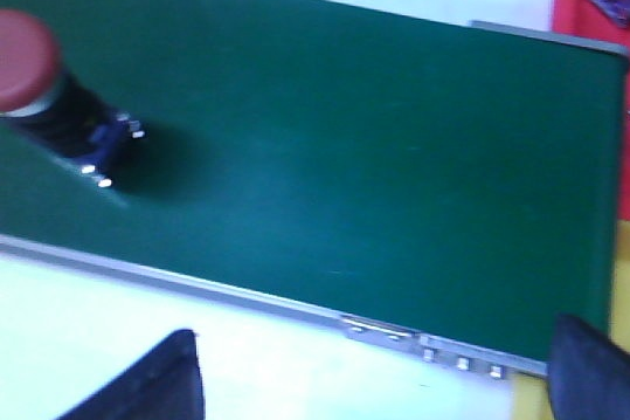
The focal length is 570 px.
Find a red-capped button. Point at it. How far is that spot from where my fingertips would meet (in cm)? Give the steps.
Where the fingertips would meet: pixel (385, 367), depth ≈ 11.7 cm
Red-capped button: pixel (29, 50), depth ≈ 19.7 cm
Ahead = object depth - fingertip depth = 19.7 - 11.7 = 8.0 cm
Right of the fingertips ≈ -11.8 cm
Down from the fingertips ≈ -8.6 cm
Total distance = √(ahead² + right² + down²) = √(8.0² + (-11.8)² + (-8.6)²) = 16.6 cm
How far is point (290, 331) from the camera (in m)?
0.308
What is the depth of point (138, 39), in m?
0.280
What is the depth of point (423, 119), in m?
0.270
